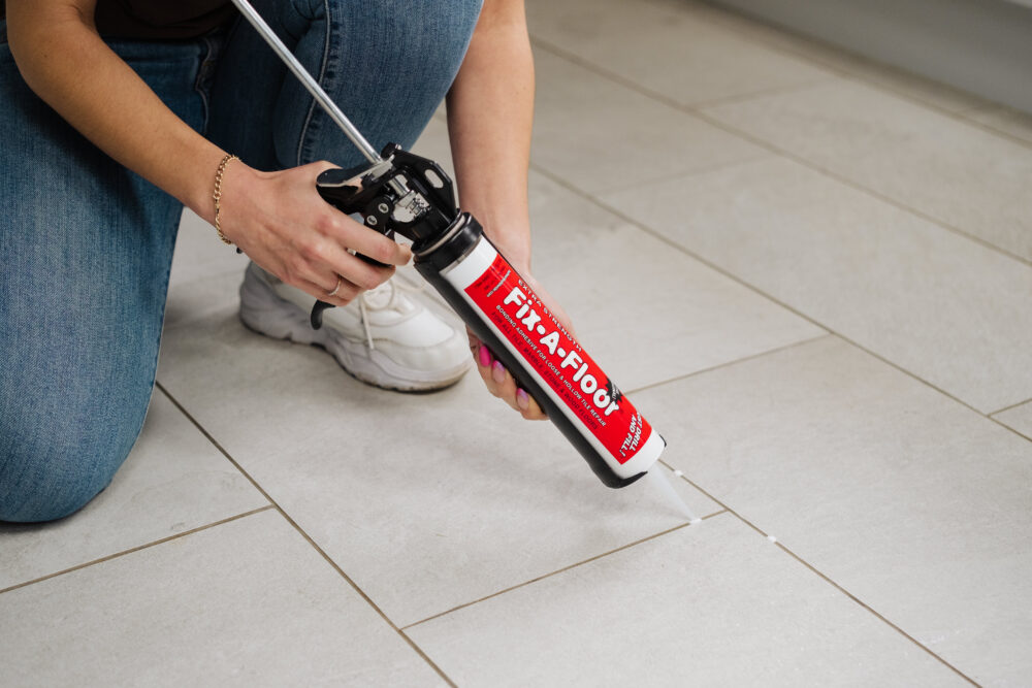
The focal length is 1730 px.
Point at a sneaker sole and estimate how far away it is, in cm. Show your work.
Location: (334, 344)
Endpoints: (242, 300), (450, 385)
Size in the image = √((450 - 242)² + (385 - 300)²) = 225 px
True size ≈ 20.3 cm
Depth = focal length × true size / size in the image = 1730 × 20.3 / 225 = 156.1 cm
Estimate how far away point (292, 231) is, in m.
1.240
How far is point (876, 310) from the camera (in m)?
1.692
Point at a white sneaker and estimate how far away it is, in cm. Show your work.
Location: (362, 331)
Endpoints: (240, 296), (472, 362)
Size in the image = √((472 - 240)² + (362 - 296)²) = 241 px
True size ≈ 21.1 cm
Depth = focal length × true size / size in the image = 1730 × 21.1 / 241 = 151.5 cm
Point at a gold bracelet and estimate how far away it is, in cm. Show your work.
Location: (219, 195)
Endpoints: (222, 241), (226, 154)
Size in the image = √((226 - 222)² + (241 - 154)²) = 87 px
True size ≈ 6.4 cm
Depth = focal length × true size / size in the image = 1730 × 6.4 / 87 = 127.3 cm
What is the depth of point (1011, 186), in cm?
198.4
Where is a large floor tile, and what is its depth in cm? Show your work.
Location: (407, 472)
Endpoints: (159, 373), (716, 510)
Size in the image = √((716 - 159)² + (510 - 373)²) = 574 px
True size ≈ 46.8 cm
Depth = focal length × true size / size in the image = 1730 × 46.8 / 574 = 141.1 cm
